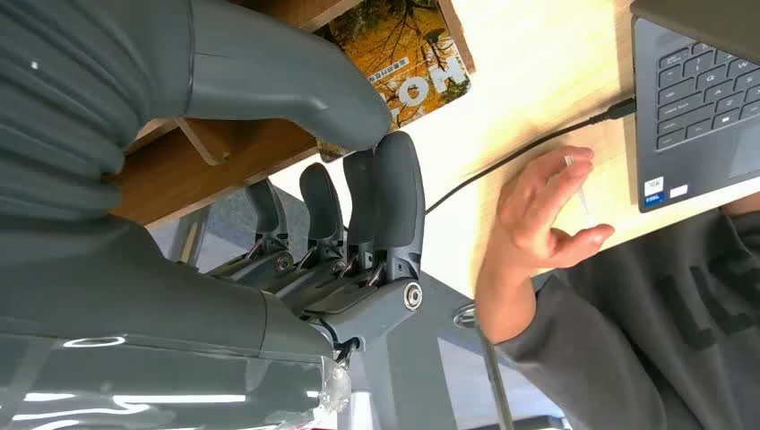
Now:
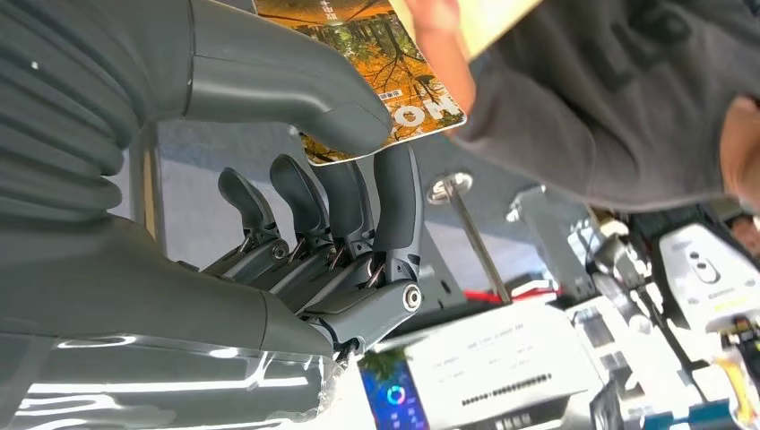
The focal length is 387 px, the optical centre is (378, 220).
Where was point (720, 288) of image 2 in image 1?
out of view
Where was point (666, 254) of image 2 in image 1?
out of view
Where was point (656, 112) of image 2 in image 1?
[740, 387]
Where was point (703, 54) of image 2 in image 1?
out of view
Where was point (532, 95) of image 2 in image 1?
[592, 327]
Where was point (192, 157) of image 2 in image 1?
[233, 235]
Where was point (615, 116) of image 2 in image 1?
[687, 377]
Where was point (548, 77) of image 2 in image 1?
[612, 304]
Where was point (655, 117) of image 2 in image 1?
[738, 394]
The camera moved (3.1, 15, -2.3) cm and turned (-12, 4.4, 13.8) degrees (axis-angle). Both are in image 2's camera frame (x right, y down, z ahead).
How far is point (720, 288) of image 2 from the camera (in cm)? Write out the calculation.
Match in image 1: out of view, so can't triangulate
Depth by eye ≈ 127.3 cm
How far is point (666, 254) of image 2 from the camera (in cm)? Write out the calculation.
Match in image 1: out of view, so can't triangulate
Depth by eye ≈ 137.7 cm
